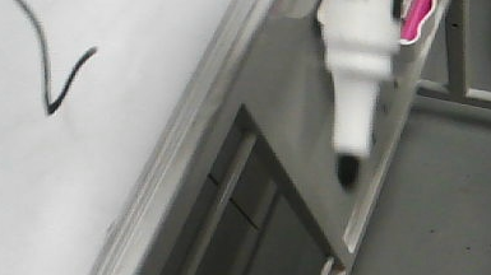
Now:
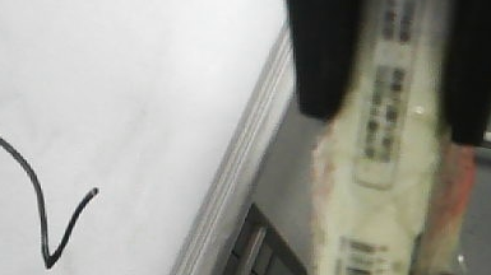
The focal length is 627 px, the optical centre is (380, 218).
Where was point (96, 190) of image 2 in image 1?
[95, 49]
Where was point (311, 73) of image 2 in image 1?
moved
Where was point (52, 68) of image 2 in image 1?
out of view
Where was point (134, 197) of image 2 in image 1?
[128, 62]
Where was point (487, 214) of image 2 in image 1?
[482, 172]
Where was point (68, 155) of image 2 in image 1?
[68, 14]
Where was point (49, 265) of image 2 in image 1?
[49, 112]
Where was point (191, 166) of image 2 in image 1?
[182, 41]
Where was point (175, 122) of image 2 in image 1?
out of view
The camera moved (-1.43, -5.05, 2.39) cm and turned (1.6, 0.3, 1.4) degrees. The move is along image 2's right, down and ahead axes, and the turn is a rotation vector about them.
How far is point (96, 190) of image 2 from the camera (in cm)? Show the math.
Same point in image 1: (95, 49)
Lens distortion: small
Without the rotation = (95, 49) rotated by (-1.6, -0.3, -1.4) degrees = (89, 74)
Shift in y = 74 - 190 = -116 px
Pixels from centre = 74 - 218 = -144 px
Depth = (focal length * move down - pixels from centre * move ahead) / shift = (627 * (-5.05) - (-144) * 2.39) / (-116) = (-3166.35 - (-344.16)) / (-116) = -2822.19 / (-116) = 24.3 cm
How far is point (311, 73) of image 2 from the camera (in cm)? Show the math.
Same point in image 1: it moved, so can't triangulate
Depth ~ 8.7 cm
